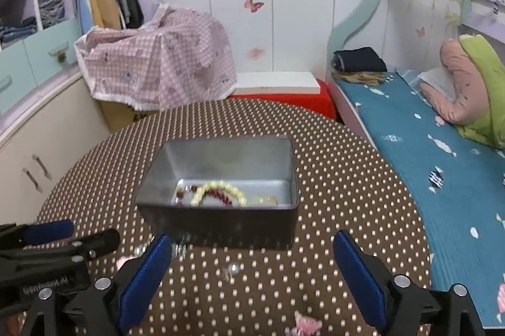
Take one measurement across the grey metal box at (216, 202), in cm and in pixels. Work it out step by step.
Real span ≈ 11.6 cm
Edge pixels: (216, 246), (218, 137)
Span in the image = sqrt((218 - 216)^2 + (246 - 137)^2) = 109 px
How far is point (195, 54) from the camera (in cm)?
95.1
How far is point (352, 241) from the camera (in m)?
0.097
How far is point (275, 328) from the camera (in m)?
0.162
